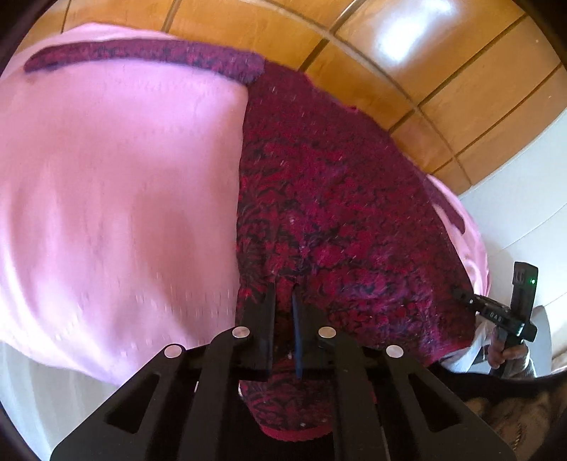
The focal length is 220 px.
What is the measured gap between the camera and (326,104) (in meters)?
0.318

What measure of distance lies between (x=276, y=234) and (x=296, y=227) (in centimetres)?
1.8

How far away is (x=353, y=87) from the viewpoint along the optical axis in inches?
21.62

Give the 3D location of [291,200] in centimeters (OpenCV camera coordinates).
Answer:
(0.6, -2.7, 16.5)

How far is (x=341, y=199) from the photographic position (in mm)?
197

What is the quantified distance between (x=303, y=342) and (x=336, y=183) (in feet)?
0.540

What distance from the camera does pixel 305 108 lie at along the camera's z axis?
0.878 ft

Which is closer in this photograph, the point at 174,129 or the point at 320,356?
the point at 320,356

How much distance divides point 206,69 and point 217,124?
139 millimetres

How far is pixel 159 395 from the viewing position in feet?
0.140

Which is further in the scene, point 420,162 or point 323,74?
point 420,162

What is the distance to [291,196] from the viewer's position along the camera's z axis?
6.56 inches

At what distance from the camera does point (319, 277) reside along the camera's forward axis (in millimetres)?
144

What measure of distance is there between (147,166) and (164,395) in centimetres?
16.1

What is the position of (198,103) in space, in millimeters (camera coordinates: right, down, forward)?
(-97, -149, 202)

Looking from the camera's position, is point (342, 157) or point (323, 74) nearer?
point (342, 157)

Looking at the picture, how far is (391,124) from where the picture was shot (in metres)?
0.670

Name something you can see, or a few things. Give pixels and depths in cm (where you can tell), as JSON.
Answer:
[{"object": "white wall", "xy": [525, 199]}, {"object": "pink bedcover", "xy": [117, 184]}, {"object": "dark red patterned knit sweater", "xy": [340, 199], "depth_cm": 19.6}, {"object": "wooden panelled headboard", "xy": [408, 71], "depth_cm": 46.6}]
